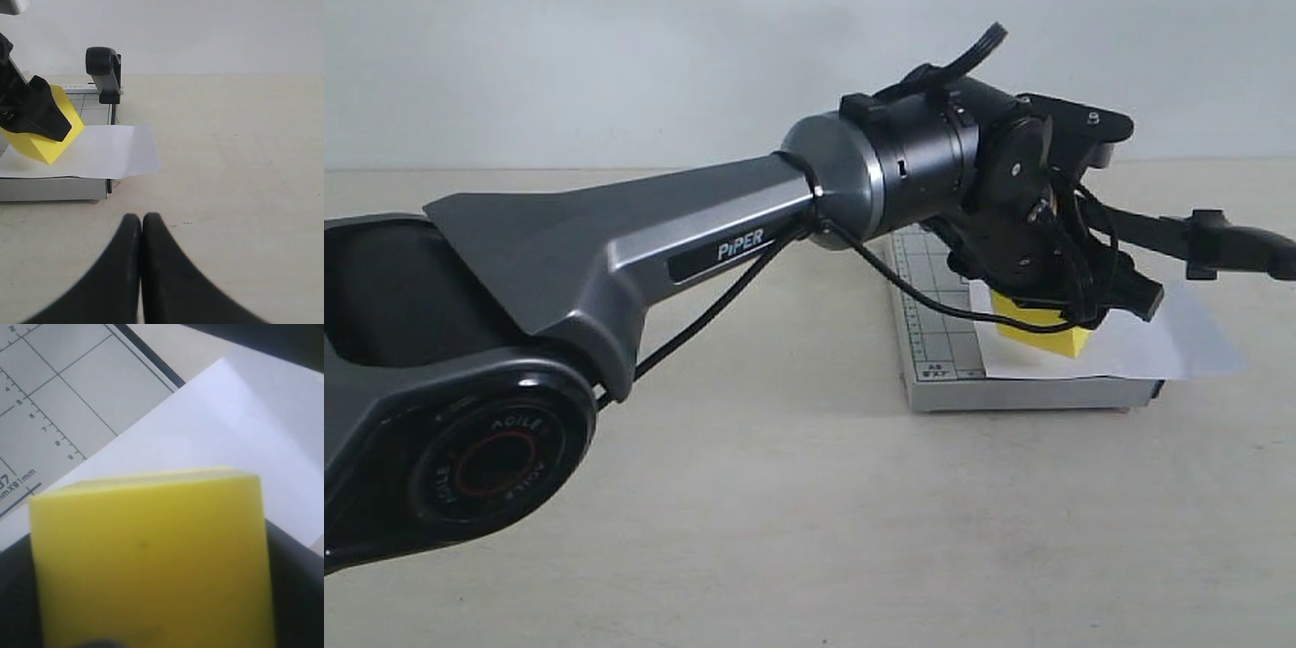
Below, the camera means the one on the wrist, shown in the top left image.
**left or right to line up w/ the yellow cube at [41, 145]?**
Left

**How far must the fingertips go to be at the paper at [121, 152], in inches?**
11 inches

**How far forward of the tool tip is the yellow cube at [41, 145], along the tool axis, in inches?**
9 inches

